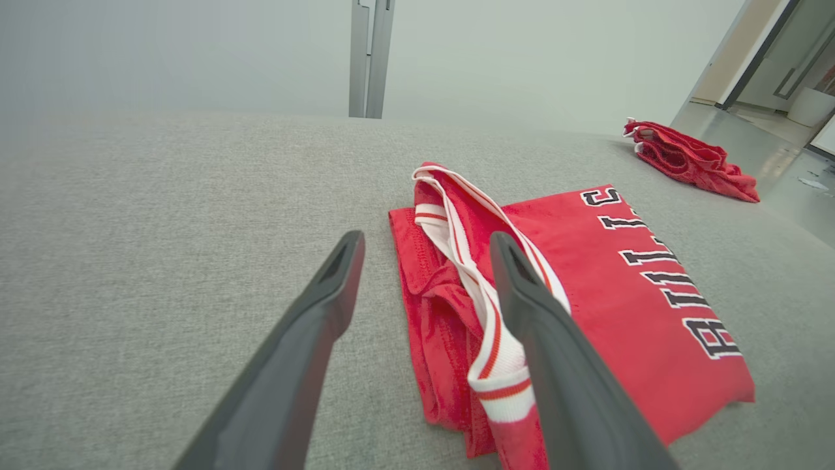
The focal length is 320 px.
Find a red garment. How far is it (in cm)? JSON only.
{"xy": [685, 158], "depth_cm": 41.8}
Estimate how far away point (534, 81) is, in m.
0.785
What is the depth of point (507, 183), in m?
0.323
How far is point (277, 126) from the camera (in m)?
0.352
